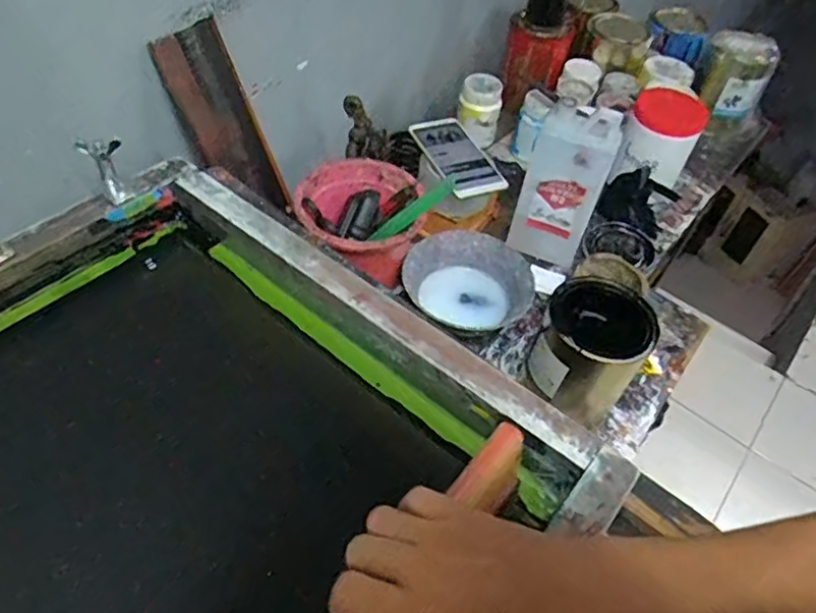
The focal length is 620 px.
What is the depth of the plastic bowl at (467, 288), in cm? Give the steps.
Opposite edges: (401, 282), (534, 282)
Real span ≈ 16.2 cm
Span in pixels = 534 - 401 = 133 px
Distance from the camera = focal length * real span / span in pixels = 620 * 16.2 / 133 = 75.5 cm
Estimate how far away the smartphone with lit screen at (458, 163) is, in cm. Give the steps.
Opposite edges: (409, 126), (507, 188)
Real span ≈ 15.3 cm
Span in pixels = sqrt((507 - 409)^2 + (188 - 126)^2) = 116 px
Distance from the camera = focal length * real span / span in pixels = 620 * 15.3 / 116 = 81.8 cm
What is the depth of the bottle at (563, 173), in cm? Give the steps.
Opposite edges: (602, 107), (542, 261)
Real span ≈ 21.1 cm
Span in pixels = sqrt((602 - 542)^2 + (261 - 107)^2) = 165 px
Distance from the camera = focal length * real span / span in pixels = 620 * 21.1 / 165 = 79.3 cm
